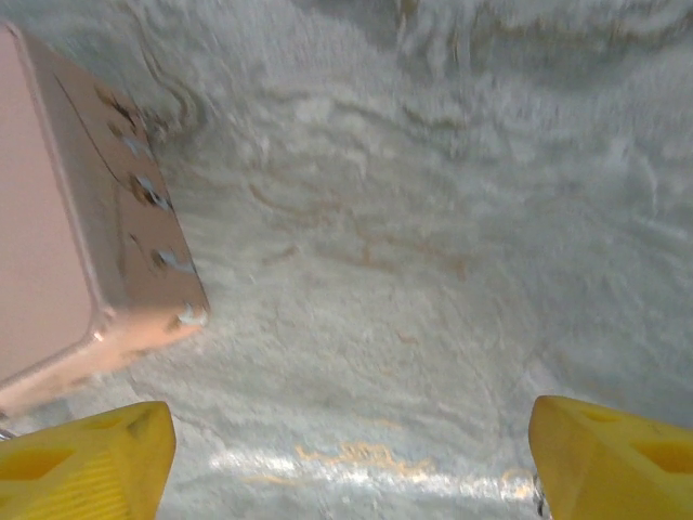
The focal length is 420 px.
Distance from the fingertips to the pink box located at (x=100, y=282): 14.6 cm.
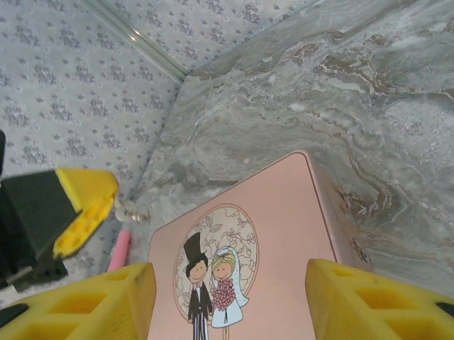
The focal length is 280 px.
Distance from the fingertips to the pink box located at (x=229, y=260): 17.4 cm.
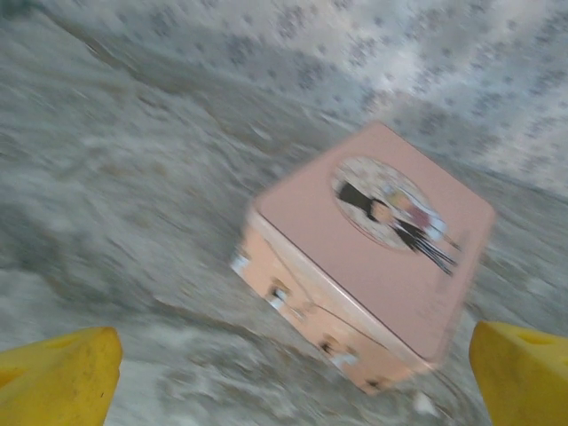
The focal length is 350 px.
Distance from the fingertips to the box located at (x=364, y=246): 19.7 cm.
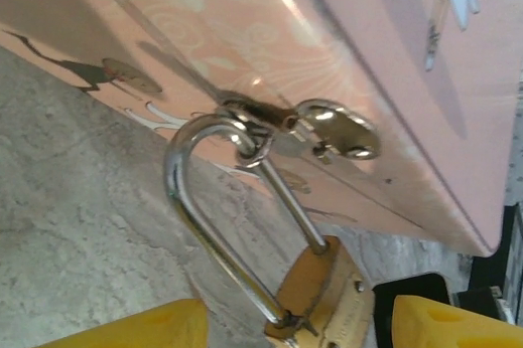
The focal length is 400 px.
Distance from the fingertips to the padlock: 0.6 cm.
